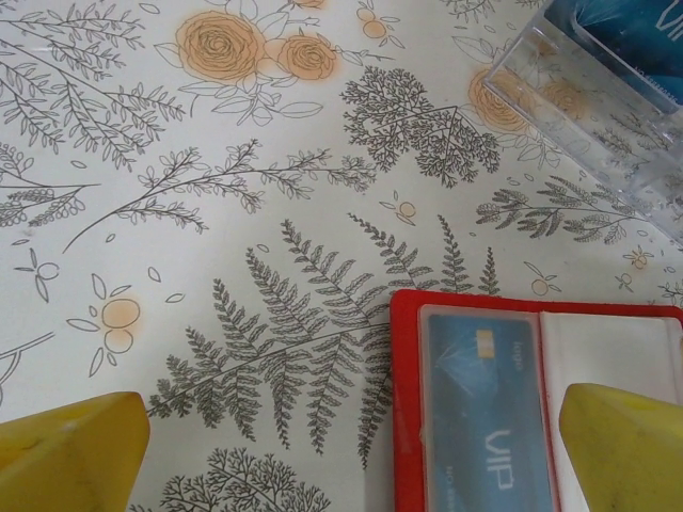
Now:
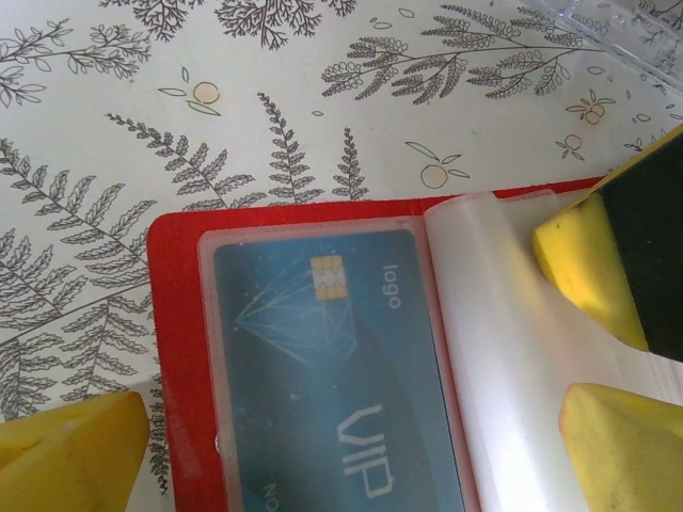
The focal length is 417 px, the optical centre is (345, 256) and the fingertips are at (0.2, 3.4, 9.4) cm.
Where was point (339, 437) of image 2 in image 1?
[486, 446]
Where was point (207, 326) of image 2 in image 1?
[420, 362]
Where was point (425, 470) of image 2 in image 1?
[531, 479]
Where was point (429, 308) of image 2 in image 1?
[537, 374]
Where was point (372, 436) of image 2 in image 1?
[504, 449]
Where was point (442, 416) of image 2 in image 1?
[542, 447]
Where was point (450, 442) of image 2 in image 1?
[546, 464]
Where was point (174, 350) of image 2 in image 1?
[401, 373]
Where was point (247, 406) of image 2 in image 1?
[439, 415]
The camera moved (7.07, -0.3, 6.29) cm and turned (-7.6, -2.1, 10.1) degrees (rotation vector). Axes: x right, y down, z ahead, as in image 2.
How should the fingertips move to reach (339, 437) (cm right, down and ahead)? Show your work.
In image 1: (486, 446)
Lens distortion: small
Without the rotation = (486, 446) rotated by (7.6, 2.1, -10.1) degrees = (522, 358)
Disparity in x = 522 − 339 = 183 px
Pixels from centre = 522 − 345 = 177 px
Depth = (focal length × move right − pixels from centre × move ahead) / disparity = (417 × 7.07 − 177 × 6.29) / 183 = (2948.19 − 1113.33) / 183 = 1834.86 / 183 = 10.0 cm
Right of the camera = (x − centre x) × depth / focal length = (339 − 345) × 10.0 / 417 = -0.1 cm
Down from the camera = (y − centre y) × depth / focal length = (437 − 256) × 10.0 / 417 = 4.3 cm
From the fingertips = (right, down, depth) − fingertips = (-0.1, 4.3, 10.0) − (0.2, 3.4, 9.4) = (-0.3, 0.9, 0.6) cm
Between the fingers? maybe
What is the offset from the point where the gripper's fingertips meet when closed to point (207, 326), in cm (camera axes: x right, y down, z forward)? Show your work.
In image 1: (420, 362)
Lens distortion: small
Without the rotation = (420, 362) rotated by (7.6, 2.1, -10.1) degrees = (446, 290)
Disparity in x = 446 − 207 = 239 px
Pixels from centre = 446 − 345 = 101 px
Depth = (focal length × move right − pixels from centre × move ahead) / disparity = (417 × 7.07 − 101 × 6.29) / 239 = (2948.19 − 635.29) / 239 = 2312.9 / 239 = 9.7 cm
Right of the camera = (x − centre x) × depth / focal length = (207 − 345) × 9.7 / 417 = -3.2 cm
Down from the camera = (y − centre y) × depth / focal length = (326 − 256) × 9.7 / 417 = 1.6 cm
From the fingertips = (right, down, depth) − fingertips = (-3.2, 1.6, 9.7) − (0.2, 3.4, 9.4) = (-3.4, -1.8, 0.3) cm
Between the fingers? maybe
